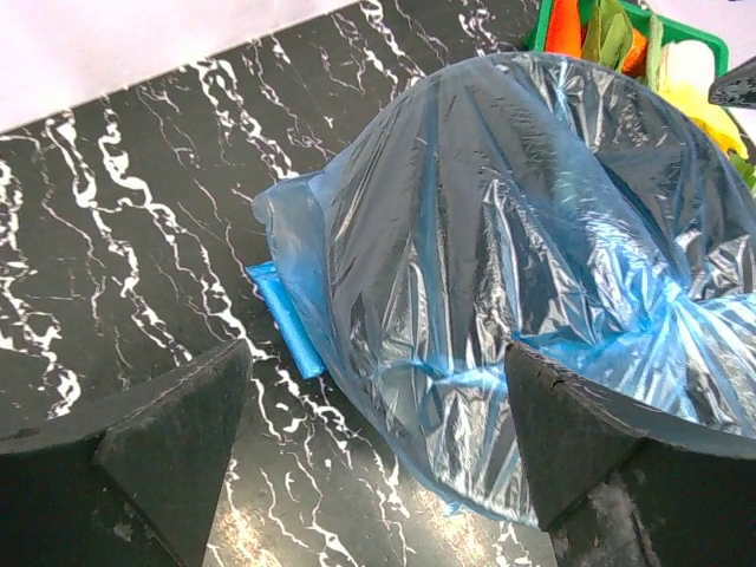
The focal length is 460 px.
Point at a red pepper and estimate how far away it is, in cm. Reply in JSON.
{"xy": [562, 36], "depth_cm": 51.2}
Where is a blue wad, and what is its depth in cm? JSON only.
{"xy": [528, 200], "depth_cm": 21.7}
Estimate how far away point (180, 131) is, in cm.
48.7
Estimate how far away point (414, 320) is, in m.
0.20
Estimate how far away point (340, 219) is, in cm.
20.2
